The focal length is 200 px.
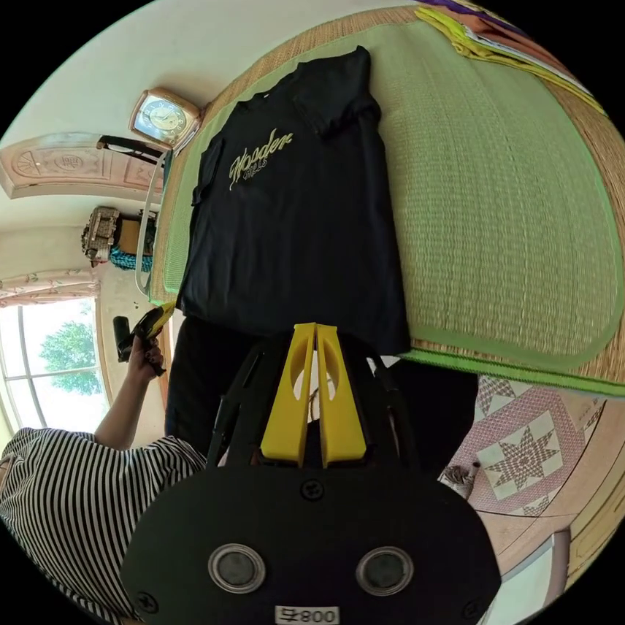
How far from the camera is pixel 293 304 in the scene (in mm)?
259

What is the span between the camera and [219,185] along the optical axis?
416 mm

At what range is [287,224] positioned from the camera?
0.272 m

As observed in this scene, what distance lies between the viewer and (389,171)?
0.616ft

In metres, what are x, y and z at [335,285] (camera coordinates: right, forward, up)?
(0.025, 0.225, 0.030)

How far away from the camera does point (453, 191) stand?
149mm

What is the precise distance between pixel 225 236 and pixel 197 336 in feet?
0.737

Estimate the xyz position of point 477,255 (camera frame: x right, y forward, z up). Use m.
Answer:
(0.141, 0.139, 0.052)

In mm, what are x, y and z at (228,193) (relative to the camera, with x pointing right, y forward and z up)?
(-181, 386, 261)

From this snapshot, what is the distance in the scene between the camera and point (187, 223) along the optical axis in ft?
1.819

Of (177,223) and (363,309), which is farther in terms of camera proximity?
(177,223)

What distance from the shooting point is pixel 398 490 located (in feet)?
0.126

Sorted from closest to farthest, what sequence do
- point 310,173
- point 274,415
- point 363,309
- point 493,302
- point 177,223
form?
point 274,415, point 493,302, point 363,309, point 310,173, point 177,223

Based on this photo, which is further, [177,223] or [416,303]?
[177,223]

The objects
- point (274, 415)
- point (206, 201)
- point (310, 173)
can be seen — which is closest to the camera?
point (274, 415)

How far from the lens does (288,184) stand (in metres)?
0.276

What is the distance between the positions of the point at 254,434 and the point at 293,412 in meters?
0.016

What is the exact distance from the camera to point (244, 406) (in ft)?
0.224

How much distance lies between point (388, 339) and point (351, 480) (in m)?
0.155

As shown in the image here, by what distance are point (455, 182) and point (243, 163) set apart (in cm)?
39.8

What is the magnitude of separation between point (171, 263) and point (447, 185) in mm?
795

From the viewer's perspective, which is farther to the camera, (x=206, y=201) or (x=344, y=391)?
(x=206, y=201)

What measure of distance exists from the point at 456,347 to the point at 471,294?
0.155 ft
